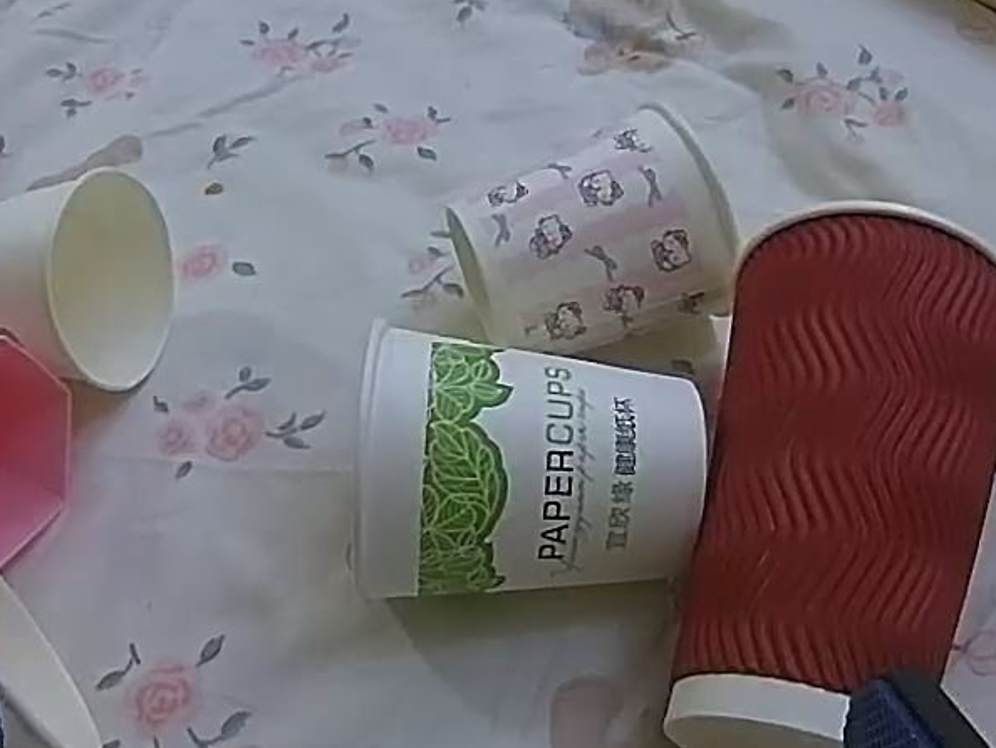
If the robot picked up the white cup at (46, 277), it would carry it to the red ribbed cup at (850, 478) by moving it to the right in the frame.
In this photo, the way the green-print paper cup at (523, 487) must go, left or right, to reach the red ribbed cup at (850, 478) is right.
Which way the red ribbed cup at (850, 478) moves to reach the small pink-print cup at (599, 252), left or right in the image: left.
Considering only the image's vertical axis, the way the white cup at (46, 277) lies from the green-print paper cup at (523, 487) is up.
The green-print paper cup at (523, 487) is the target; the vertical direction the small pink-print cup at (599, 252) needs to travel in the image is down.
